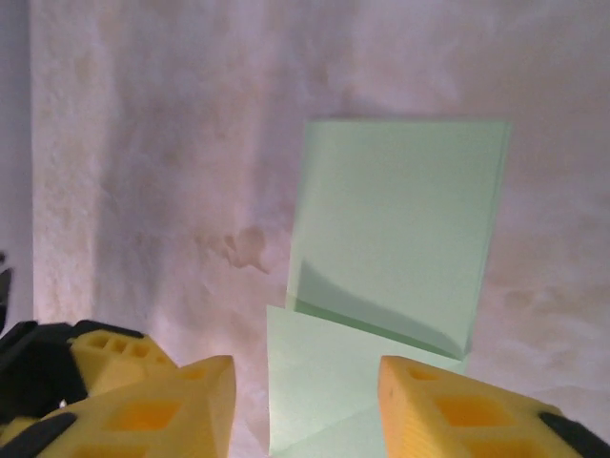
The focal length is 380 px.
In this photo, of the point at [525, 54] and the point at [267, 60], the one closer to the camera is the point at [525, 54].
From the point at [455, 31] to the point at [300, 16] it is 88 mm.
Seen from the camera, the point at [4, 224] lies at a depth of 595 mm.
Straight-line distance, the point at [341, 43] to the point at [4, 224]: 655 mm.
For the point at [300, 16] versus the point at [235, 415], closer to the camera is the point at [300, 16].
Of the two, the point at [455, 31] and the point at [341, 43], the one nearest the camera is the point at [455, 31].
